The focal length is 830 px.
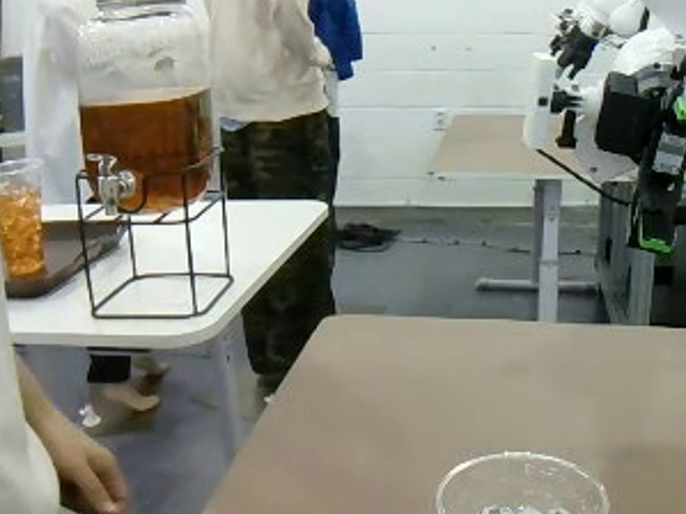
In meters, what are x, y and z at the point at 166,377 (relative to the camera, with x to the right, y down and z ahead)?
(-0.572, 0.374, 2.609)

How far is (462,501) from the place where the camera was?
0.440m

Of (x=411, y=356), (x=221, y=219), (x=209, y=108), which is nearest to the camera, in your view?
(x=411, y=356)

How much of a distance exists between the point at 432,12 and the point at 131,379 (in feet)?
7.564

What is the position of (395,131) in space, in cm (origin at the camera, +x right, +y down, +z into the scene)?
(24.8, -61.1, 403.5)

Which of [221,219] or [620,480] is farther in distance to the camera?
[221,219]

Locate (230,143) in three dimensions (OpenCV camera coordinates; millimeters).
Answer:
(-309, -306, 2233)

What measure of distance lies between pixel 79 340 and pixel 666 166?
66.4 centimetres

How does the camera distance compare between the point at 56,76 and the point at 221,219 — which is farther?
the point at 56,76

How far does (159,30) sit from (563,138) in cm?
46.4

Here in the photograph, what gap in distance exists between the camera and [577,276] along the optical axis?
321.8 cm

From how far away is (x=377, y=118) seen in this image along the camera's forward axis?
4.037m

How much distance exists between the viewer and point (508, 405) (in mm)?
730

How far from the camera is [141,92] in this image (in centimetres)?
86.7

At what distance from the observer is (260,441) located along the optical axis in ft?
2.265

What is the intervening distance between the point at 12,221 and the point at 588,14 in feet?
6.292

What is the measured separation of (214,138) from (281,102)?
4.112 ft

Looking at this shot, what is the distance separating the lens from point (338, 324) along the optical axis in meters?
0.923

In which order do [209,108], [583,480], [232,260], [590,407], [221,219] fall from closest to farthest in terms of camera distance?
[583,480] → [590,407] → [209,108] → [232,260] → [221,219]

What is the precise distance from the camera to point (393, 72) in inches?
155.93

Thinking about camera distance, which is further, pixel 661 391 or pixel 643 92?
pixel 661 391

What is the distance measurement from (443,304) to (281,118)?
1.204 m

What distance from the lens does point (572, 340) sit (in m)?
0.851
